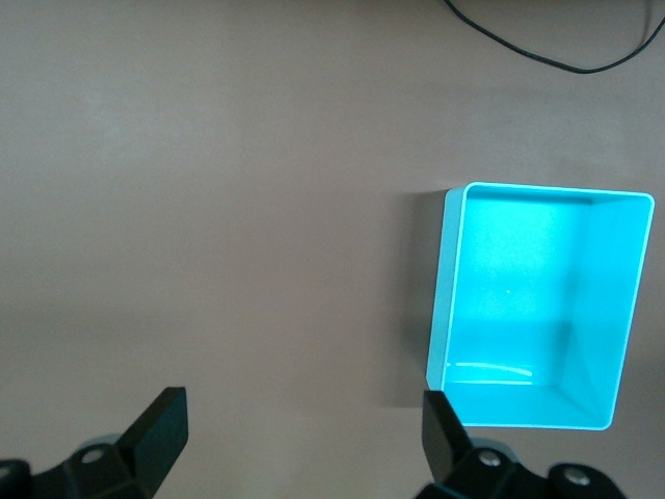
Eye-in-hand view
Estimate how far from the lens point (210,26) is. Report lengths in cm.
Close to 51.9 cm.
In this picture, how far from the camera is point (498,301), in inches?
About 23.9 in.
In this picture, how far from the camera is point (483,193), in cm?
I'd say 57.0 cm.
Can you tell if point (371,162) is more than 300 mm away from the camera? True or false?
True
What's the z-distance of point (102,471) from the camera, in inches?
3.9 in from the camera.
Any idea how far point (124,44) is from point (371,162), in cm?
My estimate is 35.9 cm.
